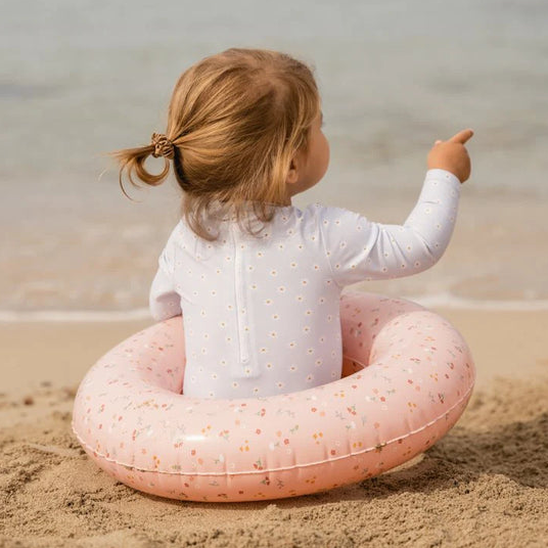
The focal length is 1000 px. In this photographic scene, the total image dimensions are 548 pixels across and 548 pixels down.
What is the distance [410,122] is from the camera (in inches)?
390

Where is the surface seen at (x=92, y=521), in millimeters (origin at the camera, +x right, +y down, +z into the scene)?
(-528, 721, 2924)

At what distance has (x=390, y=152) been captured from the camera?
351 inches

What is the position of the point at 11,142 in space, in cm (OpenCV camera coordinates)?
(-243, -122, 929)

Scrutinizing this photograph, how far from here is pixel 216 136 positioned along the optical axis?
3071mm

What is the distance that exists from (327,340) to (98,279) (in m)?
3.01

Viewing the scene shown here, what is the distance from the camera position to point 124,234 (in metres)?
6.70

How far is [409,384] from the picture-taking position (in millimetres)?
3029

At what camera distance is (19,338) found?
16.9ft

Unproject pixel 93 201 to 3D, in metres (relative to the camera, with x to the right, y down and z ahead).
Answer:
(-1.34, -0.54, 7.48)

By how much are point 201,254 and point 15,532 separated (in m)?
1.01

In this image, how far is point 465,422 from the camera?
4.08 meters

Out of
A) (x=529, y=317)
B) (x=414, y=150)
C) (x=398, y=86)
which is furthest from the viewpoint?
(x=398, y=86)

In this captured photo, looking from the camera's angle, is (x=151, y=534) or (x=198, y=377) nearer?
(x=151, y=534)

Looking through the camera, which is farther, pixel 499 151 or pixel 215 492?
pixel 499 151

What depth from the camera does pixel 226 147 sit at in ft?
10.1

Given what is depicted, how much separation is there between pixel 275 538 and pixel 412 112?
8.05 meters

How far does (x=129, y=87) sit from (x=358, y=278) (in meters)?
8.47

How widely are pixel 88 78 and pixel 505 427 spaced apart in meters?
8.76

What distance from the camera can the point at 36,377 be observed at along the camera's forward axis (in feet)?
15.3

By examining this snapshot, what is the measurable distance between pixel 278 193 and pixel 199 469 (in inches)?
34.4

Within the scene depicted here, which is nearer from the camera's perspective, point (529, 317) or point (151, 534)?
point (151, 534)

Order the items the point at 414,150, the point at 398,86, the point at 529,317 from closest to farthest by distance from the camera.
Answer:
the point at 529,317 → the point at 414,150 → the point at 398,86
